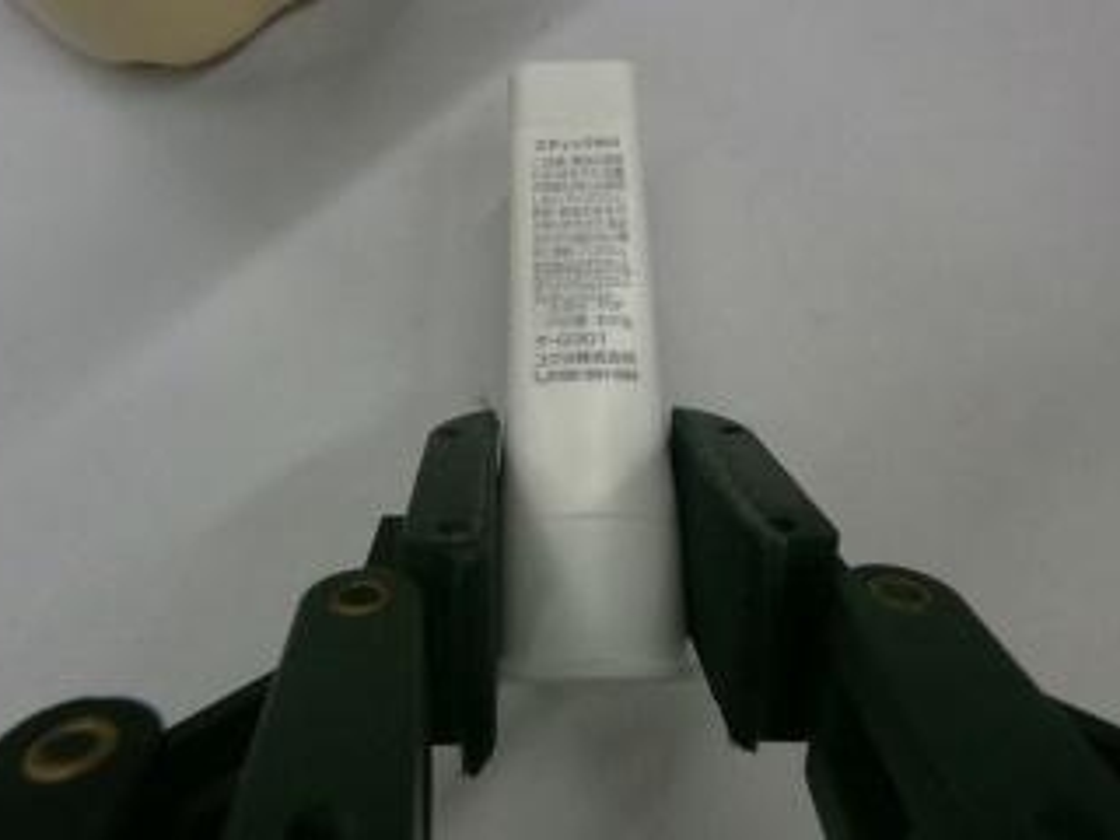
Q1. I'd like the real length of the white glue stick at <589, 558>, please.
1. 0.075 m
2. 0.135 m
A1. 1.

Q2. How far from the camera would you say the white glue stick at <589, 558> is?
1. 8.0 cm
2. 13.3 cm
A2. 1.

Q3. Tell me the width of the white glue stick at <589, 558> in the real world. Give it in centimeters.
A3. 1.6 cm

